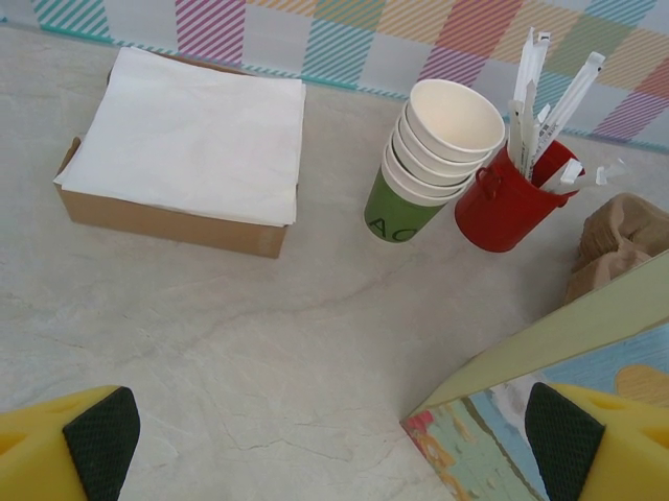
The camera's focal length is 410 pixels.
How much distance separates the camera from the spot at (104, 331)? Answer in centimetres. About 35.4 cm.
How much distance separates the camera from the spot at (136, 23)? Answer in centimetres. About 54.0 cm.
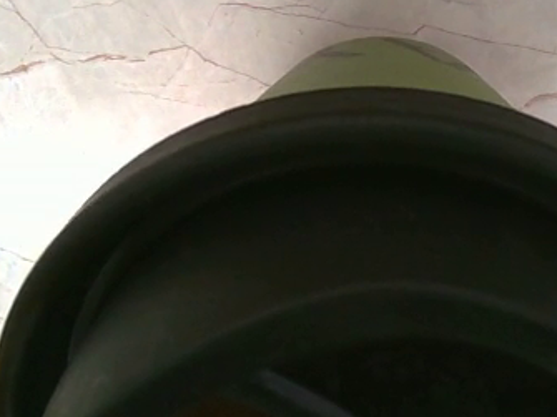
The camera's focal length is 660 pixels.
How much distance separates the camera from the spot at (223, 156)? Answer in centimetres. About 6.4 cm.
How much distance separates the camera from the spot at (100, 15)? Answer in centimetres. About 17.1 cm.
